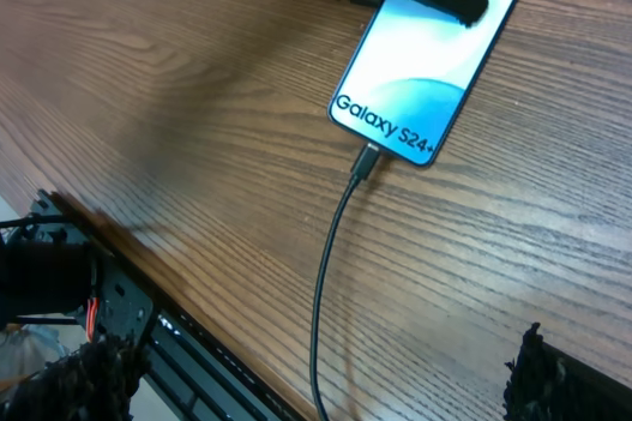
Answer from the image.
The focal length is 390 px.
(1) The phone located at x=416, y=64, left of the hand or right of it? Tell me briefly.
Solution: Looks like right.
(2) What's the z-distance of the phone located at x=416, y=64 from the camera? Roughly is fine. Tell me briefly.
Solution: Approximately 262 mm.
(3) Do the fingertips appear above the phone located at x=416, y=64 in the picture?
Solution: No.
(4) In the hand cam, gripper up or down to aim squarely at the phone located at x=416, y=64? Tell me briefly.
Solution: Go up.
